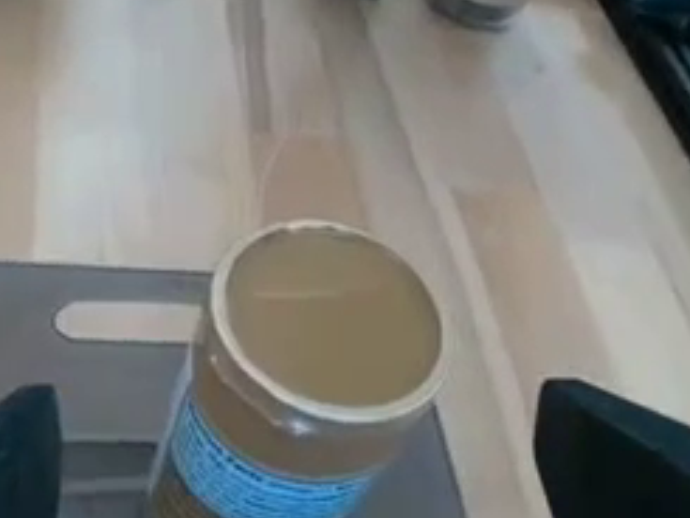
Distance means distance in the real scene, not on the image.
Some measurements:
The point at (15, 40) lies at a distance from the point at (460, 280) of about 23.1cm.
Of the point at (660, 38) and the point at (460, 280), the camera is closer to the point at (460, 280).
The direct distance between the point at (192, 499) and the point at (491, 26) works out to 37.9cm.
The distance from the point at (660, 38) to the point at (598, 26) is 3.6cm.
